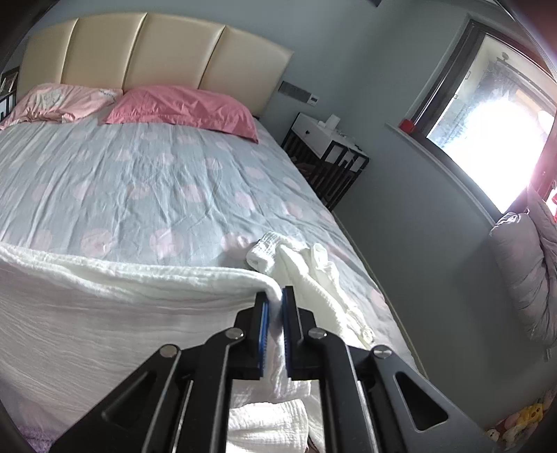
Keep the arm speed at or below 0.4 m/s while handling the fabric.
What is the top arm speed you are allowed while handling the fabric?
0.4 m/s

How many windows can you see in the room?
One window

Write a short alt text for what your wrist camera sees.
A black gripper holds up white fabric in front of a bed in a grey-walled bedroom.

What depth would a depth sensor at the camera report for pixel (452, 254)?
89.6 cm.

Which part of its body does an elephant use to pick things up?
An elephant uses its trunk to pick things up.

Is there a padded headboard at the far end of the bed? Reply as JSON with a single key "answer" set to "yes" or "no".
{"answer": "yes"}

